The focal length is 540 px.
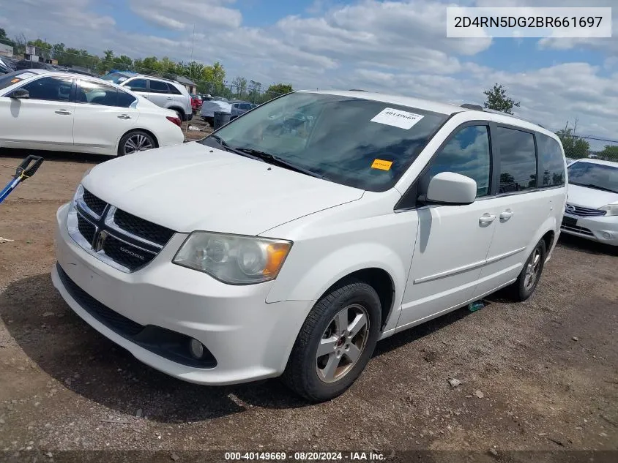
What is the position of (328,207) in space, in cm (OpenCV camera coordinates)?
(11, -13, 292)

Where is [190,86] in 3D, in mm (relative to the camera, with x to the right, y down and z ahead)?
(-7806, -9570, 35370)

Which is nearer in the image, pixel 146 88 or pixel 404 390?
pixel 404 390

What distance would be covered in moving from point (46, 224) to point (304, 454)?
417 centimetres

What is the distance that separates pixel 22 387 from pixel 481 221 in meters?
3.16

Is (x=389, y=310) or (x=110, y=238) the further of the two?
(x=389, y=310)

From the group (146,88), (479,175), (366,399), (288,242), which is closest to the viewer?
(288,242)

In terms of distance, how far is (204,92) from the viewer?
36.3m

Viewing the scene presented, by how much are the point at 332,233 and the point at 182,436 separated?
1278 mm

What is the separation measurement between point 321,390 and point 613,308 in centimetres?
480

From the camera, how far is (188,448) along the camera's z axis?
2619 mm

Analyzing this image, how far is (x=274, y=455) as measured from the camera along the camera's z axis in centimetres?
268

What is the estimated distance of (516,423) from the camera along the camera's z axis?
3401mm

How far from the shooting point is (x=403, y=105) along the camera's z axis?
399 cm

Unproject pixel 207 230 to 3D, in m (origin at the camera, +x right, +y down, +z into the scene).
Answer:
(-0.50, -0.01, 2.63)

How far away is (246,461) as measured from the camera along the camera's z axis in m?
2.62

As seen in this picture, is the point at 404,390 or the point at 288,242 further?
the point at 404,390

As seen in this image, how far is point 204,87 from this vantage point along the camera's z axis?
35.7 meters

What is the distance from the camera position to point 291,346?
278 centimetres

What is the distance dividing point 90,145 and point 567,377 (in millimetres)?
8341

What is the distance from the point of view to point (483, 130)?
13.7 ft

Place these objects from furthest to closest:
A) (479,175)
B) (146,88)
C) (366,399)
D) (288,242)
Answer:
(146,88) > (479,175) > (366,399) > (288,242)

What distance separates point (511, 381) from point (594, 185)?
7672mm
